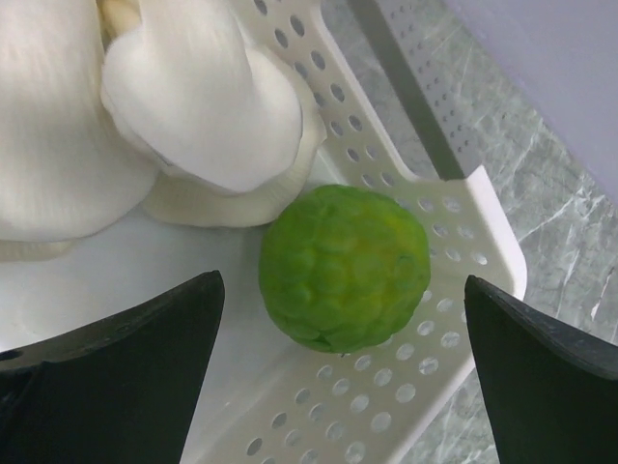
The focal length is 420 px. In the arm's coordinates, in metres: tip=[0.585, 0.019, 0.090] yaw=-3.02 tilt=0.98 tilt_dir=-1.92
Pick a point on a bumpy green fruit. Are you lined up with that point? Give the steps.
Bumpy green fruit: pixel (345, 265)
Going straight down, the gripper lands at: (337, 281)
Offset right in the picture ≈ 0.003 m
Offset up in the picture ≈ 0.007 m
Picture right, in the arm's axes = (cos(yaw), sin(yaw)) = (cos(-3.02), sin(-3.02)) = (-0.993, -0.121)
Picture up, in the arm's axes = (-sin(yaw), cos(yaw)) = (0.121, -0.993)
Move = offset right × picture right + offset up × picture up = 0.003 × (-0.993, -0.121) + 0.007 × (0.121, -0.993) = (-0.002, -0.007) m
New position = tip + move = (0.585, 0.019) + (-0.002, -0.007) = (0.583, 0.012) m
Length of the move = √((-0.002)² + (-0.007)²) = 0.007 m
Lined up (within 0.02 m)? 0.007 < 0.02, so yes
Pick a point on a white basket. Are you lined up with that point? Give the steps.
White basket: pixel (434, 358)
Going straight down, the gripper lands at: (337, 281)
Offset right in the picture ≈ 0.039 m
Offset up in the picture ≈ -0.032 m
Picture right, in the arm's axes = (cos(yaw), sin(yaw)) = (cos(-3.02), sin(-3.02)) = (-0.993, -0.121)
Picture up, in the arm's axes = (-sin(yaw), cos(yaw)) = (0.121, -0.993)
Move = offset right × picture right + offset up × picture up = 0.039 × (-0.993, -0.121) + (-0.032) × (0.121, -0.993) = (-0.043, 0.027) m
New position = tip + move = (0.585, 0.019) + (-0.043, 0.027) = (0.542, 0.046) m
Length of the move = √((-0.043)² + 0.027²) = 0.051 m
Lined up (within 0.02 m)? 0.051 ≥ 0.02, so no
